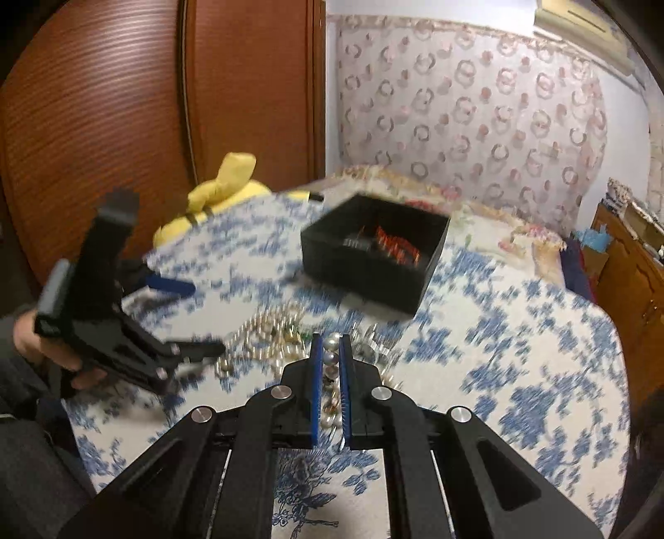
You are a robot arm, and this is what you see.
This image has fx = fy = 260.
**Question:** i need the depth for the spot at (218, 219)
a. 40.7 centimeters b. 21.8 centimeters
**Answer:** a. 40.7 centimeters

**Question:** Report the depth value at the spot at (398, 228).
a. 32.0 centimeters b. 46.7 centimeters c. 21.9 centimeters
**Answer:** a. 32.0 centimeters

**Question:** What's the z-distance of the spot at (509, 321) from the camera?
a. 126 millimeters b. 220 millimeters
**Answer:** b. 220 millimeters

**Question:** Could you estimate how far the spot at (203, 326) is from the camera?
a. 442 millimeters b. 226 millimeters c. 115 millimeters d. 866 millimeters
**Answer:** b. 226 millimeters

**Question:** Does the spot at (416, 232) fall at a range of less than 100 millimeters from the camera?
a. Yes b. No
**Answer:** b. No

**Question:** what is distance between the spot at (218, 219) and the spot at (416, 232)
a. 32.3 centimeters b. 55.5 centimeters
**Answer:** a. 32.3 centimeters

